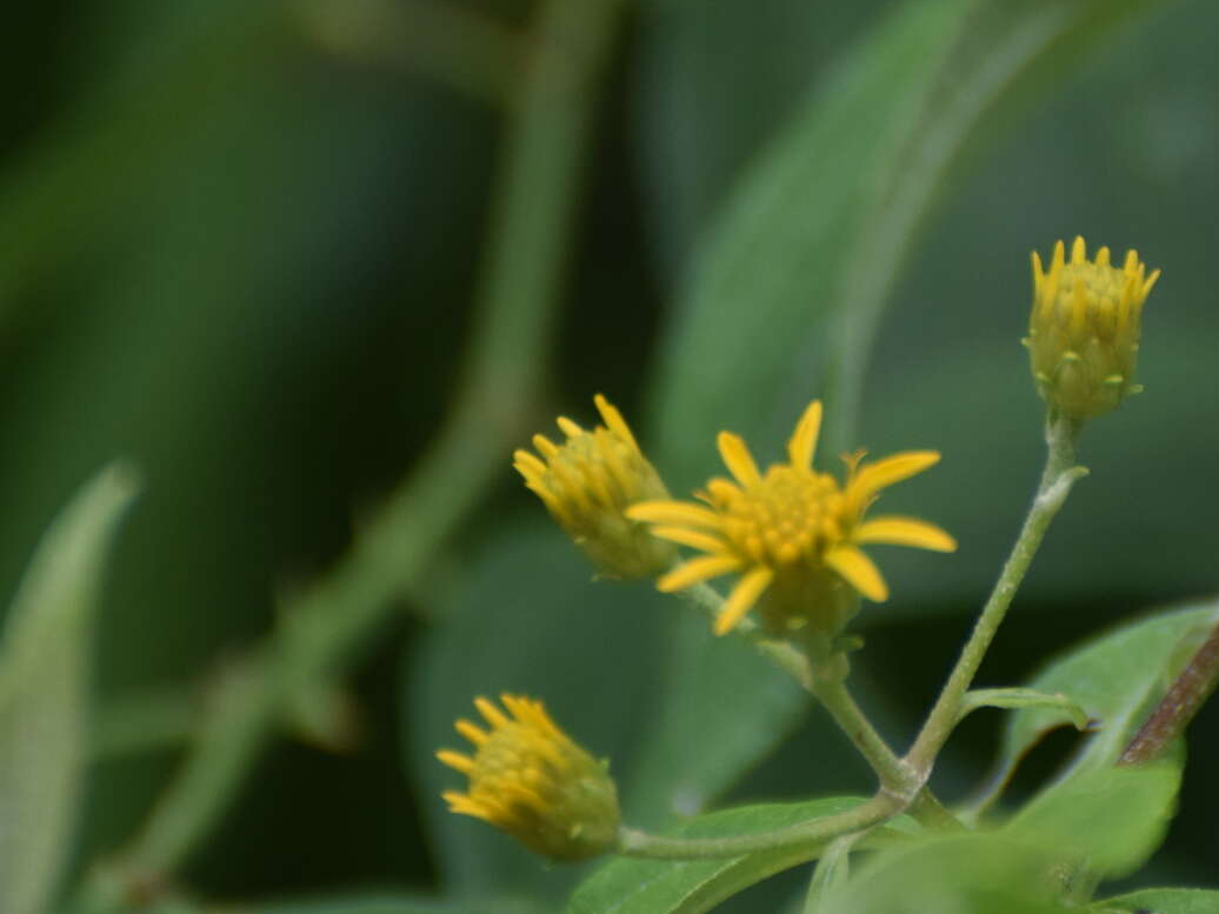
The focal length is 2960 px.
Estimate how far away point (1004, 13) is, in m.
0.20
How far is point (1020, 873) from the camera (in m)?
0.12
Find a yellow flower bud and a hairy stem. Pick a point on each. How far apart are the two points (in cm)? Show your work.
Yellow flower bud: at (1086, 331), depth ≈ 14.1 cm
Hairy stem: at (998, 605), depth ≈ 13.1 cm
Offset in the image plane ≈ 1.3 cm
Depth offset = 14.1 - 13.1 = 1.0 cm
Distance = √(offset in the image plane² + depth offset²) = √(1.3² + 1.0²) = 1.6 cm
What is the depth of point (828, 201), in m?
0.21
